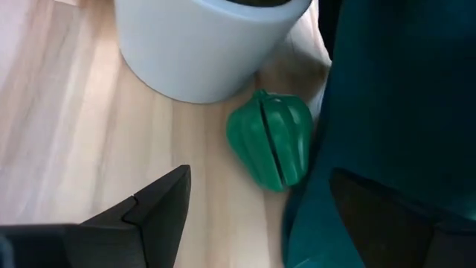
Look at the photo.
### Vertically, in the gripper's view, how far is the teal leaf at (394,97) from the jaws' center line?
Up by 3.6 centimetres.

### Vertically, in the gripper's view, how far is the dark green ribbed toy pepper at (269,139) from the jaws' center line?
Up by 1.0 centimetres.

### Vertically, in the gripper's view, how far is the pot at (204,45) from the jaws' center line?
Up by 5.6 centimetres.

